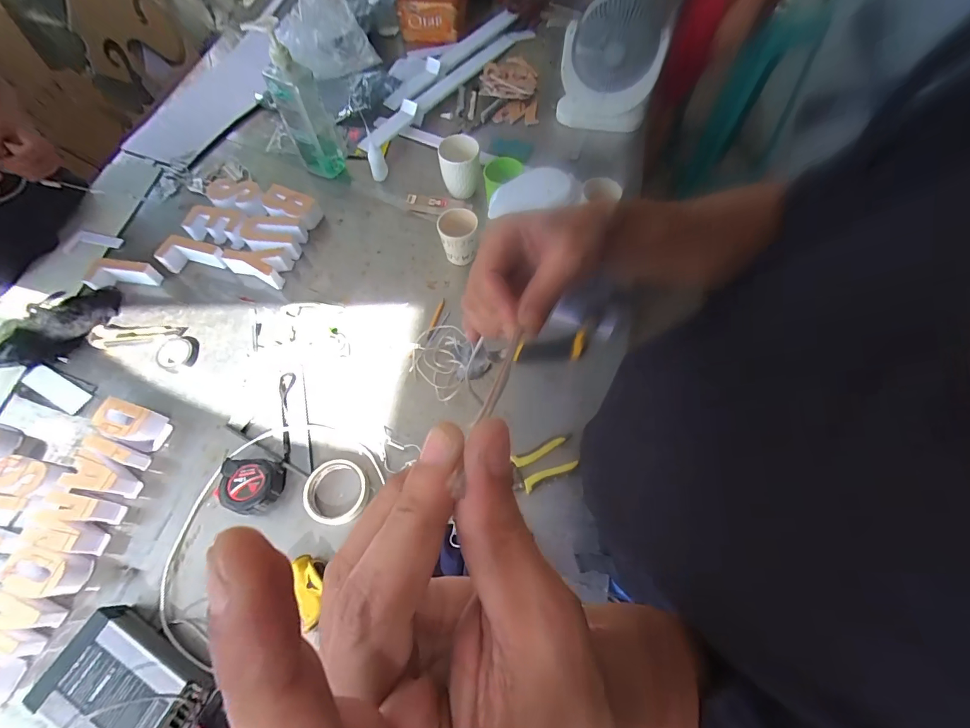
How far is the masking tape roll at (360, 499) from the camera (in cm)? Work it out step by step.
Edge pixels: (302, 492), (369, 492)
Physical span ≈ 9.9 cm
Span in pixels = 369 − 302 = 67 px
Focal length ≈ 420 px
Depth = focal length × physical span ÷ span in pixels = 420 × 9.9 ÷ 67 = 62.1 cm
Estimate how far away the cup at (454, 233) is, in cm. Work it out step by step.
Edge pixels: (457, 207), (457, 266)
Physical span ≈ 10.9 cm
Span in pixels = 266 − 207 = 59 px
Depth = focal length × physical span ÷ span in pixels = 420 × 10.9 ÷ 59 = 77.6 cm
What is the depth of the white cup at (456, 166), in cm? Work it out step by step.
Edge pixels: (457, 134), (461, 200)
Physical span ≈ 13.4 cm
Span in pixels = √((461 − 457)² + (200 − 134)²) = 66 px
Depth = focal length × physical span ÷ span in pixels = 420 × 13.4 ÷ 66 = 85.3 cm
